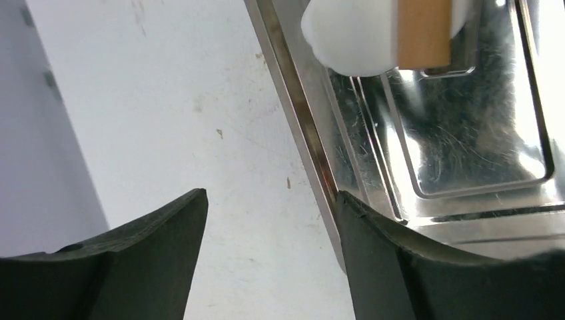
camera depth of the surface at <260, 225> (cm): 33.1
camera depth of the surface at <70, 125> (cm): 43.7
camera depth of the surface at <430, 171> (cm): 23.0
camera depth of the surface at <45, 116> (cm): 43.6
